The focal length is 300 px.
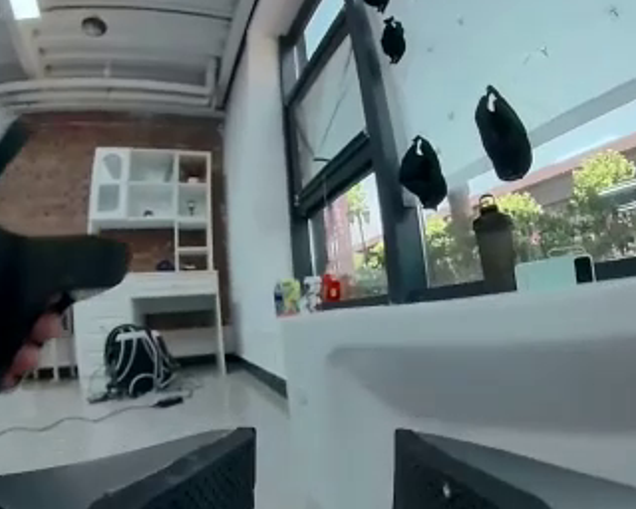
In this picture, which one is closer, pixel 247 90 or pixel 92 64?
pixel 247 90

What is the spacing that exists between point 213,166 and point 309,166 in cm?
153.9

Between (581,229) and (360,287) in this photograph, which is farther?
(360,287)

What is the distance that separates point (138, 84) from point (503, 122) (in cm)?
292.7

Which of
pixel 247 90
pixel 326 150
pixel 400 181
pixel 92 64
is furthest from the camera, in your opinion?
pixel 92 64

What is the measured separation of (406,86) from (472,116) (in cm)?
35.9

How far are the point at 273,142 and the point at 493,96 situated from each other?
1534mm

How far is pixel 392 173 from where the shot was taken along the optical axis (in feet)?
3.537

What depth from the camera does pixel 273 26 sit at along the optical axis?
2121 millimetres

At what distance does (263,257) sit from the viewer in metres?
1.844

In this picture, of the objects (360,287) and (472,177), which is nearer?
(472,177)

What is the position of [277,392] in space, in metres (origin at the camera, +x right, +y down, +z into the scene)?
(-0.203, 0.677, 1.375)

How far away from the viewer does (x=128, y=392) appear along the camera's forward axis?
143.5 centimetres

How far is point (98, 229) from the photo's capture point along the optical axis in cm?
224.3

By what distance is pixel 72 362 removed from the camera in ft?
6.226

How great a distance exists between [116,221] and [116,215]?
55mm

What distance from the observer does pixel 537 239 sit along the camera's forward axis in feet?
2.173

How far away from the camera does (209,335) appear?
241.7cm

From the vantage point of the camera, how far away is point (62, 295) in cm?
11.5

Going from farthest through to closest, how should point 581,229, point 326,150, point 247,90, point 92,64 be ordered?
point 92,64 > point 247,90 > point 326,150 > point 581,229

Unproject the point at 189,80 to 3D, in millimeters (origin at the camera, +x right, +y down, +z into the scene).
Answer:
(-1313, -1823, 2818)

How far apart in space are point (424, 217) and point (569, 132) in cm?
53.1

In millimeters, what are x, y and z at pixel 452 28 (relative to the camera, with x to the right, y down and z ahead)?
(447, -780, 866)
